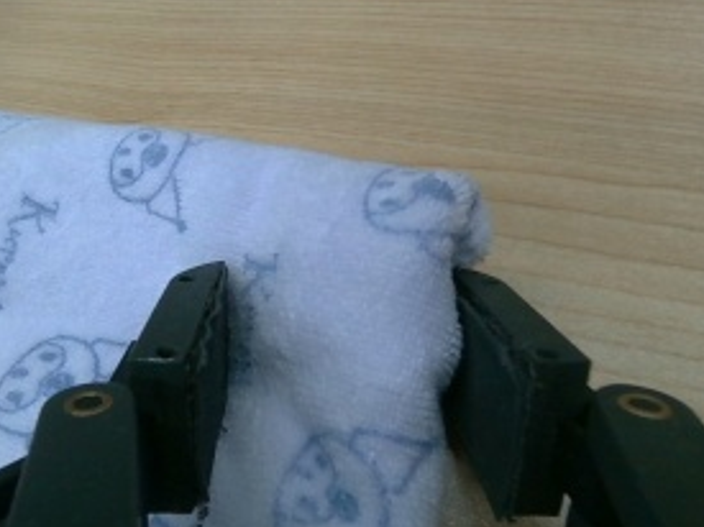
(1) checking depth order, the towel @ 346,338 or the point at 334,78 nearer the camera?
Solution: the towel @ 346,338
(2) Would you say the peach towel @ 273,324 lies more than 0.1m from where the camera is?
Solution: not in this picture
